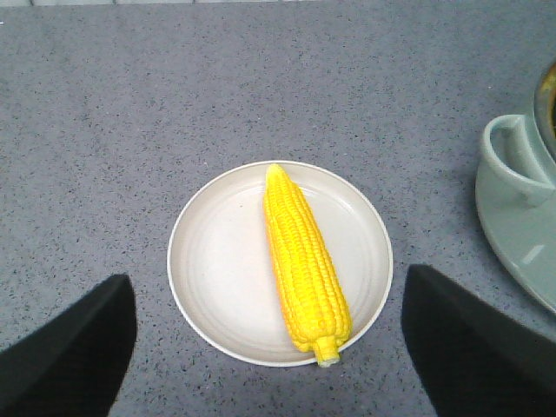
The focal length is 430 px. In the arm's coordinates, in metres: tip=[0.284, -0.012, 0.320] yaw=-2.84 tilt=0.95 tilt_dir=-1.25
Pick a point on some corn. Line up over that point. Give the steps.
Corn: pixel (315, 312)
Spot straight below the gripper: (269, 408)
Error right in the image ≈ 0.034 m
Error up in the image ≈ 0.056 m
Image right, in the arm's axes = (cos(yaw), sin(yaw)) = (cos(-2.84), sin(-2.84)) = (-0.955, -0.297)
Image up, in the arm's axes = (-sin(yaw), cos(yaw)) = (0.297, -0.955)
Move = error right × image right + error up × image up = 0.034 × (-0.955, -0.297) + 0.056 × (0.297, -0.955) = (-0.016, -0.064) m
Goal = tip + move = (0.284, -0.012) + (-0.016, -0.064) = (0.268, -0.076) m
Length of the move = √((-0.016)² + (-0.064)²) = 0.066 m
Already lined up (within 0.02 m)? 0.066 ≥ 0.02, so no
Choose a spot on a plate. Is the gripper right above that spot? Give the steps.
Plate: pixel (221, 275)
Spot straight below the gripper: (269, 408)
Error right in the image ≈ -0.041 m
Error up in the image ≈ 0.104 m
Image right, in the arm's axes = (cos(yaw), sin(yaw)) = (cos(-2.84), sin(-2.84)) = (-0.955, -0.297)
Image up, in the arm's axes = (-sin(yaw), cos(yaw)) = (0.297, -0.955)
Move = error right × image right + error up × image up = -0.041 × (-0.955, -0.297) + 0.104 × (0.297, -0.955) = (0.070, -0.087) m
Goal = tip + move = (0.284, -0.012) + (0.070, -0.087) = (0.354, -0.099) m
Length of the move = √(0.070² + (-0.087)²) = 0.112 m
Lined up (within 0.02 m)? 0.112 ≥ 0.02, so no
